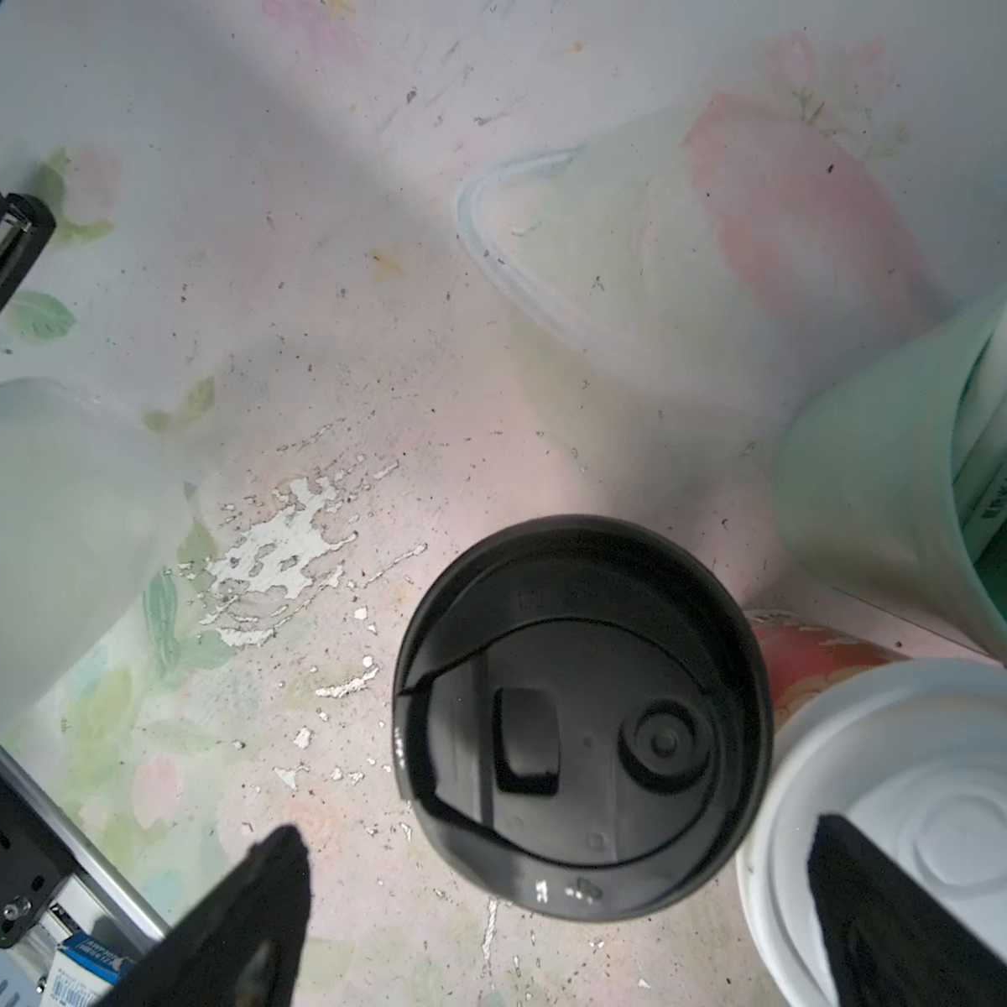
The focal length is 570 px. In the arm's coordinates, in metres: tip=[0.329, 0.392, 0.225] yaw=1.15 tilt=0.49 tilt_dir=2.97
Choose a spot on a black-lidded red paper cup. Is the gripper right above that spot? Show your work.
Black-lidded red paper cup: pixel (580, 714)
Where the gripper would land: (563, 782)
Gap right in the picture ≈ 0.004 m
Gap up in the picture ≈ 0.014 m
Picture right, in the arm's axes = (cos(yaw), sin(yaw)) = (cos(1.15), sin(1.15)) = (0.408, 0.913)
Picture up, in the arm's axes = (-sin(yaw), cos(yaw)) = (-0.913, 0.408)
Move = gap right × picture right + gap up × picture up = 0.004 × (0.408, 0.913) + 0.014 × (-0.913, 0.408) = (-0.011, 0.009) m
Target = tip + move = (0.329, 0.392) + (-0.011, 0.009) = (0.318, 0.401) m
Length of the move = √((-0.011)² + 0.009²) = 0.014 m
Lined up (within 0.02 m)? 0.014 < 0.02, so yes
